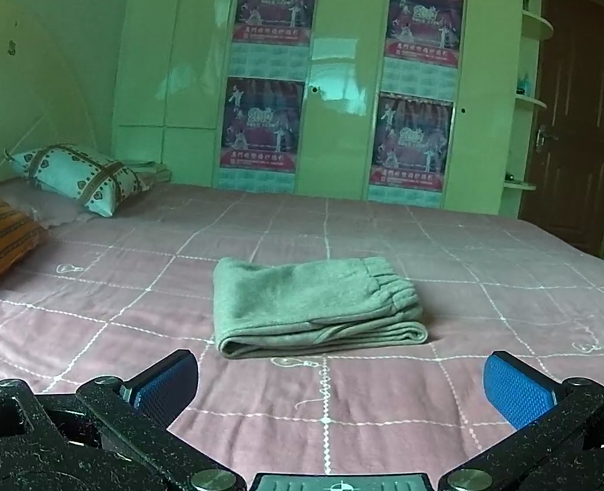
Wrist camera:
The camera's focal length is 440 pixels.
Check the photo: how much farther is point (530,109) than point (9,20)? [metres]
1.33 m
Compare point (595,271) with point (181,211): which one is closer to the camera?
Point (595,271)
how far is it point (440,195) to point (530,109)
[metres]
0.93 m
